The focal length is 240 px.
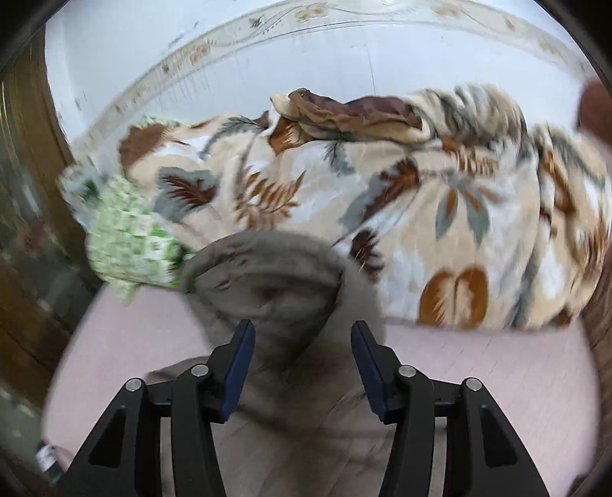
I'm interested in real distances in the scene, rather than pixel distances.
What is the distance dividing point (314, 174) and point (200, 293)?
0.820 feet

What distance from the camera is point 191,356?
399 mm

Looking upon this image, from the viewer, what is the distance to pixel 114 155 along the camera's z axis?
665mm

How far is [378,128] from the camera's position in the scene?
304 millimetres

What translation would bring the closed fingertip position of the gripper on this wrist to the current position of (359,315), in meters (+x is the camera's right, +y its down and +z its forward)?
(0.057, 0.017, 0.102)

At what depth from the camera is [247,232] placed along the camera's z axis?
0.24 meters

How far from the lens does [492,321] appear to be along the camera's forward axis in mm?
260

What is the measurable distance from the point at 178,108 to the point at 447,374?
35.10 inches

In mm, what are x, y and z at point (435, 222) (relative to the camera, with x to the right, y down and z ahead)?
(185, -57, 286)

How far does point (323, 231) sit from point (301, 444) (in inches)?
11.22

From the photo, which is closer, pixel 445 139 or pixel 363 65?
pixel 445 139

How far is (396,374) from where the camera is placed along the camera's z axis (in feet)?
0.23

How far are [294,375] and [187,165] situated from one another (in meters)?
0.40

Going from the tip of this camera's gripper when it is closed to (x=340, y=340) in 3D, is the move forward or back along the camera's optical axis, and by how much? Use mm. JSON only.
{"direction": "forward", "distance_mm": 125}

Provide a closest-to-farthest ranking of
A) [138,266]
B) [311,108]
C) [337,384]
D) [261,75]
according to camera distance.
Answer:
1. [337,384]
2. [311,108]
3. [138,266]
4. [261,75]

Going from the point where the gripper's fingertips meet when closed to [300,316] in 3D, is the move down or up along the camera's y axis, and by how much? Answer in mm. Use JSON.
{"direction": "down", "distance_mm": 28}

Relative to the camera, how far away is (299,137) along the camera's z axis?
38.7cm

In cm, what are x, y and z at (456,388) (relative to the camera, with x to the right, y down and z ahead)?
(5.5, 4.5, 6.2)

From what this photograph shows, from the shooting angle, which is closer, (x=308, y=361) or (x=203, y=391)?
(x=203, y=391)

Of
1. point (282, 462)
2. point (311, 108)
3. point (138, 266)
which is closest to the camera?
point (282, 462)

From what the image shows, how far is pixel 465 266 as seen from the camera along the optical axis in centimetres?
27.1

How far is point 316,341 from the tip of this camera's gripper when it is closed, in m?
0.16

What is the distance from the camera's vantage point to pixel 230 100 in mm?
476

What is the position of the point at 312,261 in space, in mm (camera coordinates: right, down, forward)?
(10, -2, 212)

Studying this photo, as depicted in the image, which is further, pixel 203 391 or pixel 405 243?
pixel 405 243

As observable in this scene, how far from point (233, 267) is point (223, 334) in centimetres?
13.3

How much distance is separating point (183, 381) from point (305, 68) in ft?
1.90
